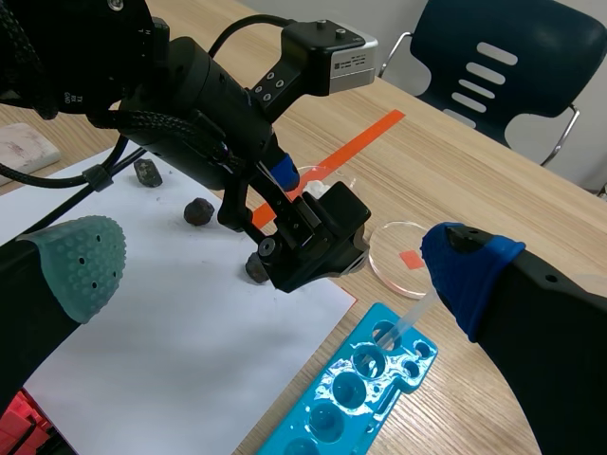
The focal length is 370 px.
(1) Give the depth of the spot at pixel (188, 213) relative to the camera. Measure in inches. Leave out the unit.
Solution: 13.6
(2) Give me the direct distance from the spot at pixel (188, 213) to the blue rack at (365, 392). Measure in inches. Leave out the unit.
Solution: 8.5
(3) What's the camera depth reading for the blue rack at (365, 392) in inches? Leave out the unit.
Solution: 10.3
(4) how far is it the spot at pixel (363, 200) to the spot at pixel (346, 377)
Measure in inches. Leave out the unit.
Solution: 8.1
